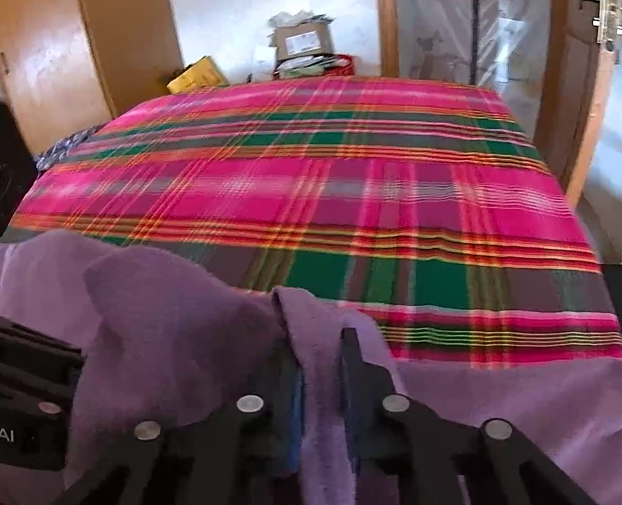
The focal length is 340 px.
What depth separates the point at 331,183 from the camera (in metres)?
0.294

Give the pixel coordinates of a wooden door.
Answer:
(70,31)

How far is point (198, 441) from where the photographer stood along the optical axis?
0.064m

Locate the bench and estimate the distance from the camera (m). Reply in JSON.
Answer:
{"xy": [325, 173], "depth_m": 0.307}

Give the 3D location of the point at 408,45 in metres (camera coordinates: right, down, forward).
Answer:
(0.473, -1.028, 1.373)

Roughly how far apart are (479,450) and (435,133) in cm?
36.0

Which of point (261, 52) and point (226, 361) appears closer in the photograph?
point (226, 361)

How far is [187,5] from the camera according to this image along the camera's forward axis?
3.885 ft

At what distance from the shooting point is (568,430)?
0.332 feet

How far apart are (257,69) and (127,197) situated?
114.6 centimetres

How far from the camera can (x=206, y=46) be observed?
1331 millimetres

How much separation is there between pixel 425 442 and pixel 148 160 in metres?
0.444

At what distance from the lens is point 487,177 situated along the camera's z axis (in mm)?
273

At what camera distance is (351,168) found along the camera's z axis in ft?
1.012

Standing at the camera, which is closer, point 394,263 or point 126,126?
point 394,263

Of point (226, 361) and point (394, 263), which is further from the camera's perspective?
point (394, 263)

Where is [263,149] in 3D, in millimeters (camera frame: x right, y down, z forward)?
(-54, -116, 362)

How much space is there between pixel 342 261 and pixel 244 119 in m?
0.318

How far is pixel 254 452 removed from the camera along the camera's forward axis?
6.5 centimetres
